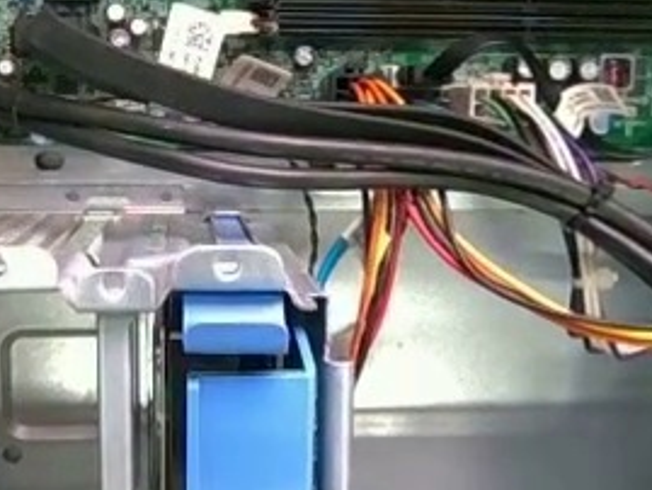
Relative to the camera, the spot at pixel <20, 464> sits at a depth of 30.3 centimetres.
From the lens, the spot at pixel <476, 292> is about 32.4 centimetres away.
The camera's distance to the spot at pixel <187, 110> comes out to 21.5 centimetres.
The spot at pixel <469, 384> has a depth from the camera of 32.7 centimetres.
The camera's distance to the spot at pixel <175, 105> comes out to 21.5 centimetres.
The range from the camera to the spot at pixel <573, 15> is 29.1 centimetres.
